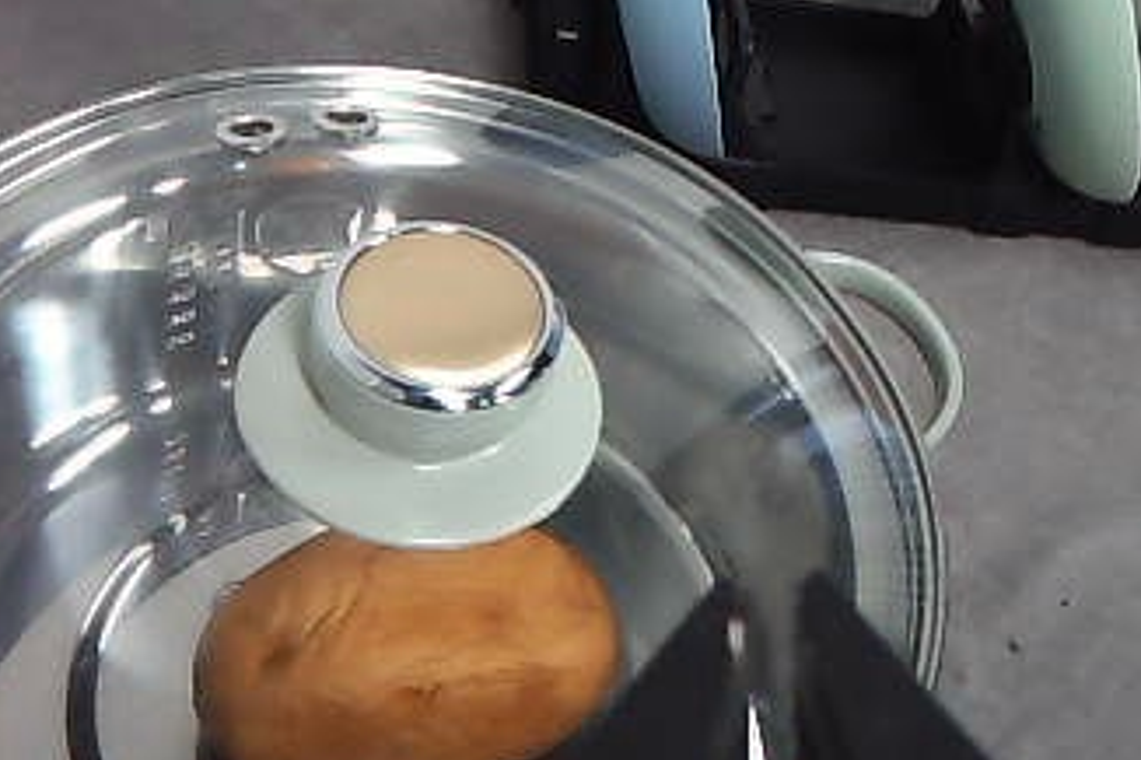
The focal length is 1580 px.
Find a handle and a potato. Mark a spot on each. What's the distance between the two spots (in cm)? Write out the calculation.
Handle: pixel (845, 274), depth ~ 44.0 cm
Potato: pixel (355, 663), depth ~ 34.9 cm
Gap in the image plane ~ 13.8 cm
Depth gap = 44.0 - 34.9 = 9.1 cm
Total distance = sqrt(gap in the image plane**2 + depth gap**2) = sqrt(13.8**2 + 9.1**2) = 16.5 cm
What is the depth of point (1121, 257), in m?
0.673
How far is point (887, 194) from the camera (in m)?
0.637
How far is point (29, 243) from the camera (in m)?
0.359
